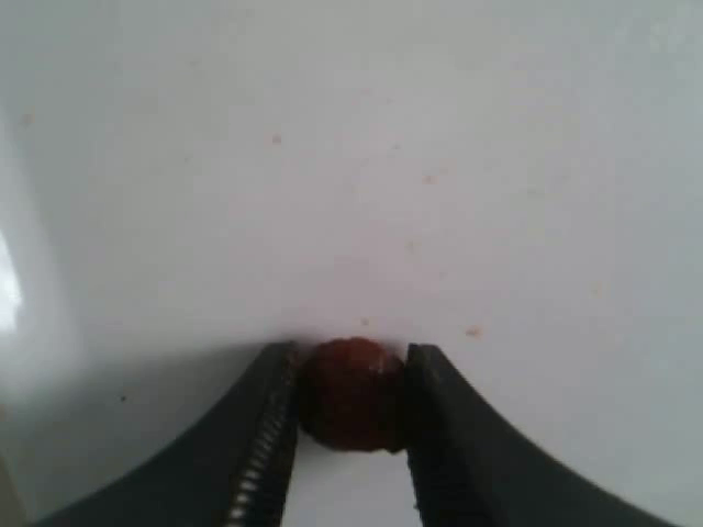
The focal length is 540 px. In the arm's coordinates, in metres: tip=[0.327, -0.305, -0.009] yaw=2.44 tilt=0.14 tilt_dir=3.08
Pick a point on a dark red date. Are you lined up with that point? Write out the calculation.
Dark red date: at (348, 392)
Going straight down, the gripper lands at: (357, 383)
Offset right in the image ≈ -0.003 m
Offset up in the image ≈ 0.007 m
Image right, in the arm's axes = (cos(yaw), sin(yaw)) = (cos(2.44), sin(2.44)) = (-0.764, 0.645)
Image up, in the arm's axes = (-sin(yaw), cos(yaw)) = (-0.645, -0.764)
Move = offset right * image right + offset up * image up = -0.003 * (-0.764, 0.645) + 0.007 * (-0.645, -0.764) = (-0.002, -0.007) m
Target = tip + move = (0.327, -0.305) + (-0.002, -0.007) = (0.325, -0.312) m
Length of the move = sqrt((-0.002)^2 + (-0.007)^2) = 0.007 m
Lined up (within 0.02 m)? 0.007 < 0.02, so yes
